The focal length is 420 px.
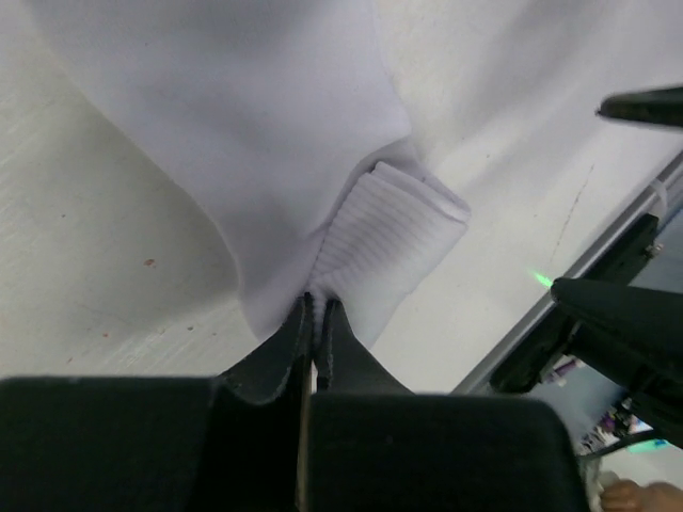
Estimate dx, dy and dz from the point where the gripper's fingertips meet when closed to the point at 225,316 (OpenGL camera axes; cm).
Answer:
(-3.6, -0.3, -0.4)

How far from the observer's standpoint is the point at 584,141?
0.785ft

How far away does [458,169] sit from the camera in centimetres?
18.7

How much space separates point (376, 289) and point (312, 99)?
0.065 metres

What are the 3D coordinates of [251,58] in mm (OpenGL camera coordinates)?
(-24, 54, -113)

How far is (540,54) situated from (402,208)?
110 mm

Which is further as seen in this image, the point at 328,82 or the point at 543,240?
the point at 543,240

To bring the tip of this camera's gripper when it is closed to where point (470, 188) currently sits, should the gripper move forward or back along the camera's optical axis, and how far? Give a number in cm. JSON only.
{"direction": "forward", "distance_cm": 4.9}

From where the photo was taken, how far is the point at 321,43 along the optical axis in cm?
12.2

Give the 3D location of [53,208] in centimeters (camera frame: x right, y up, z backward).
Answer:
(-7.3, 1.3, -10.5)

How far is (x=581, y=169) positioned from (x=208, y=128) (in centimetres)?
23.0

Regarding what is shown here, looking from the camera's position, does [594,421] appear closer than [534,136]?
No

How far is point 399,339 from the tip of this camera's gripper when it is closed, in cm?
9.1

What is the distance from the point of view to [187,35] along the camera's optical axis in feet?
0.332

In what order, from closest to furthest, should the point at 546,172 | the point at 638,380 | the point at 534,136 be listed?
1. the point at 534,136
2. the point at 546,172
3. the point at 638,380

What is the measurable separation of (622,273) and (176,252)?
37.9cm

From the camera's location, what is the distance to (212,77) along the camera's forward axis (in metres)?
0.109

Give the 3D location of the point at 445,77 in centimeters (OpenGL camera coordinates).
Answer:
(4.0, 6.9, -15.7)

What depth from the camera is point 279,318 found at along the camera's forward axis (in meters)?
0.153

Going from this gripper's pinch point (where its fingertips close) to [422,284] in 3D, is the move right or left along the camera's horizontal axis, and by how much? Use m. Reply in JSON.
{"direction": "right", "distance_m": 0.048}

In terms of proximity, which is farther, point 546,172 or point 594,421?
point 594,421

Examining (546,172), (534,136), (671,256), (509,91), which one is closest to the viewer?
(509,91)

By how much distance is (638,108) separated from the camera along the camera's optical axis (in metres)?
0.104

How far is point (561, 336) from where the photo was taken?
1.113ft

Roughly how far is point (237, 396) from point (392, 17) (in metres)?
0.133

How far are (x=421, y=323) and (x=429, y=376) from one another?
0.181 ft

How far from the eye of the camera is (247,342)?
16.6 centimetres
